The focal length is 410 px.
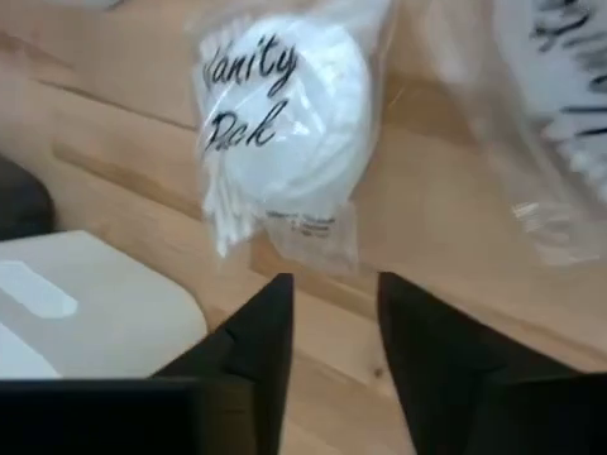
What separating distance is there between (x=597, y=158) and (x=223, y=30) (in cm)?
12.5

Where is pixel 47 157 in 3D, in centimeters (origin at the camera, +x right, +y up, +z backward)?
(-16.3, 4.5, -25.9)

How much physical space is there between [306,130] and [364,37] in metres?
0.034

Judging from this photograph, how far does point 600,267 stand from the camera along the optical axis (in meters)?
0.130

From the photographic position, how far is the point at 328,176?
12.4cm

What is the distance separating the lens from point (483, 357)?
0.209ft

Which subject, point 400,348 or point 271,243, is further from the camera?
point 271,243

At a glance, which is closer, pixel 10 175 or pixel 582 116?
pixel 582 116

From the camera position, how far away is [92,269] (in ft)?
0.716

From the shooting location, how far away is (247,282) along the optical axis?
0.204 metres

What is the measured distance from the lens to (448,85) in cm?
13.8

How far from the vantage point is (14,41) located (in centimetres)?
24.6

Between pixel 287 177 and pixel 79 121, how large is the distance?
0.171 m

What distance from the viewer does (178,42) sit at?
0.187 meters

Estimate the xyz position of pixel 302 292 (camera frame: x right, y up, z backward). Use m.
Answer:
(0.000, -0.030, -0.189)

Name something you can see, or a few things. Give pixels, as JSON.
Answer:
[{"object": "white clear-wrapped packet", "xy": [280, 127]}]

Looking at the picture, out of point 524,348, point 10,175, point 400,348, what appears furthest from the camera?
point 10,175

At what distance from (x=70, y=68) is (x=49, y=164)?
0.067 m
